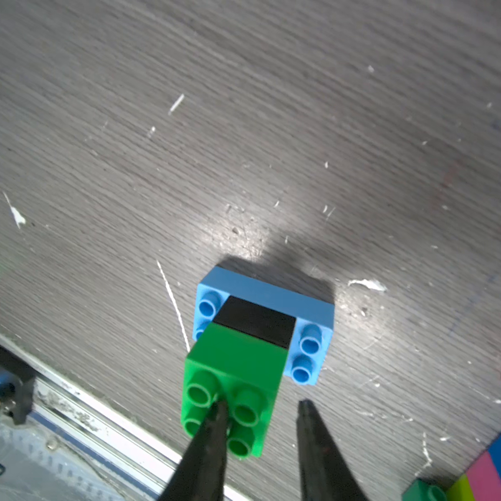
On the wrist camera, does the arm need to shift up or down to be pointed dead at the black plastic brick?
up
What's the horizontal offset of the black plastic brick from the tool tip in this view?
left: 0.6 cm
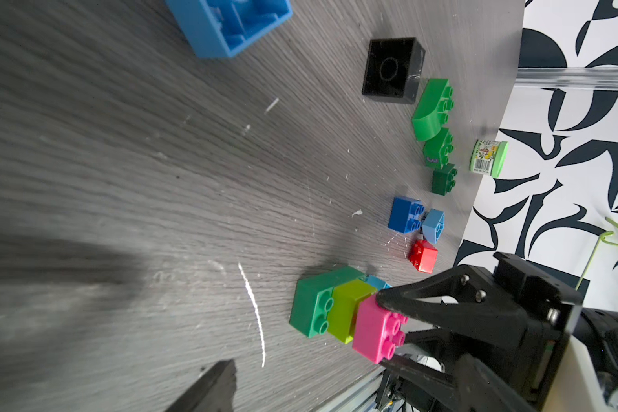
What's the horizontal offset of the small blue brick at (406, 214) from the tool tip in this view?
right: 6.4 cm
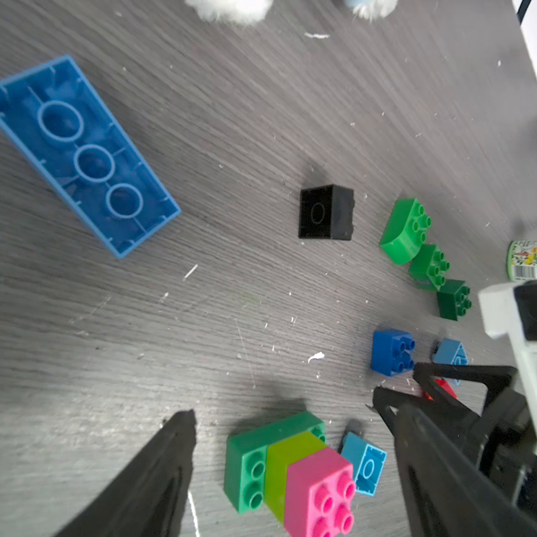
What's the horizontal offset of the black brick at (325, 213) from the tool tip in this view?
right: 2.1 cm
